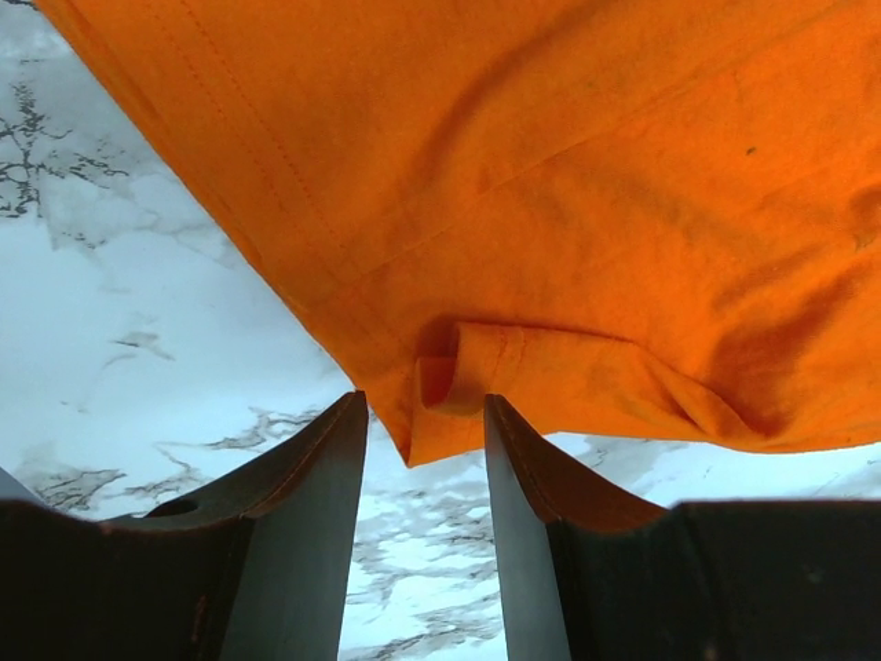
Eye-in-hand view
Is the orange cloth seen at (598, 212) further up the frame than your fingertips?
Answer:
yes
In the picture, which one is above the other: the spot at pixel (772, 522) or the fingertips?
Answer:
the fingertips
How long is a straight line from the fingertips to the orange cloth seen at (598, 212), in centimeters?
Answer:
about 7.2 centimeters
